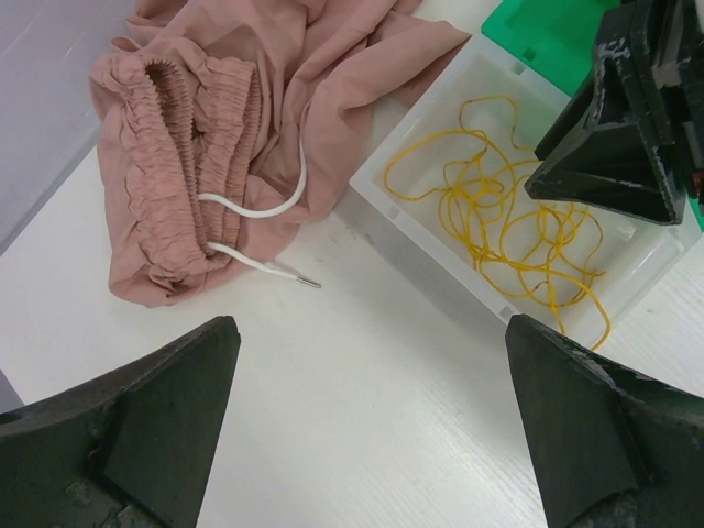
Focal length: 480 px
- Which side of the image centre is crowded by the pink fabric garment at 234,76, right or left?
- left
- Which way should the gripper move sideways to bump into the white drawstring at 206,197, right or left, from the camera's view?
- left
